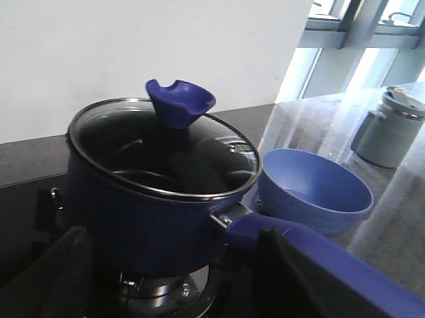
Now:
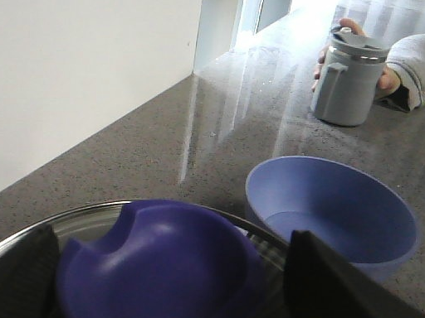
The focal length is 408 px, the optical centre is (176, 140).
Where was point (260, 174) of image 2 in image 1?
[280, 156]
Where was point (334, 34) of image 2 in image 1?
[388, 91]
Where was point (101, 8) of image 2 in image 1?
[212, 33]
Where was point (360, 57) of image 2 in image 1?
[402, 112]
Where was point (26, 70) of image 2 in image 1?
[155, 58]
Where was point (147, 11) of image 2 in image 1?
[245, 44]
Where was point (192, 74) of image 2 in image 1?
[274, 103]
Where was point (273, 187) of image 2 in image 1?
[288, 169]
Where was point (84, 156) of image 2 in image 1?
hidden
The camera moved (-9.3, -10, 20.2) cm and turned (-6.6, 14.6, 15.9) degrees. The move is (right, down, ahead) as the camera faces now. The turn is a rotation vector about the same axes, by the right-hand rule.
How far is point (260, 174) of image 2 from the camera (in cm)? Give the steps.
Same point in image 1: (280, 156)
Lens distortion: small
With the camera's turn undone = (280, 156) rotated by (6.6, -14.6, -15.9) degrees = (169, 95)
Parallax in x = 169 - 260 = -91 px
Pixels from centre = 169 - 176 = -7 px
Depth = (focal length · move right - pixels from centre · move ahead) / parallax = (408 · (-9.3) - (-7) · 20.2) / (-91) = (-3794.4 - (-141.4)) / (-91) = -3653 / (-91) = 40.1 cm
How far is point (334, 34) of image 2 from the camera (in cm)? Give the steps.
Same point in image 1: (388, 91)
Lens distortion: small
With the camera's turn undone = (388, 91) rotated by (6.6, -14.6, -15.9) degrees = (248, 10)
Parallax in x = 248 - 334 = -86 px
Pixels from centre = 248 - 176 = 72 px
Depth = (focal length · move right - pixels from centre · move ahead) / parallax = (408 · (-9.3) - 72 · 20.2) / (-86) = (-3794.4 - 1454.4) / (-86) = -5248.8 / (-86) = 61.0 cm
